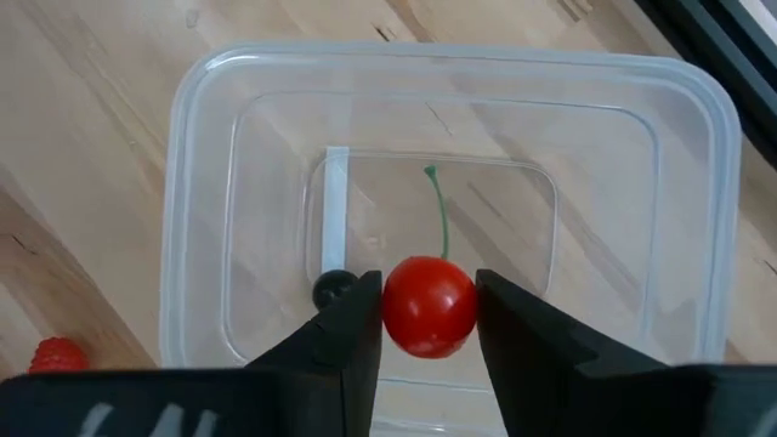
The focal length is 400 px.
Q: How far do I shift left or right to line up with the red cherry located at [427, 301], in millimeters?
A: About 3 millimeters left.
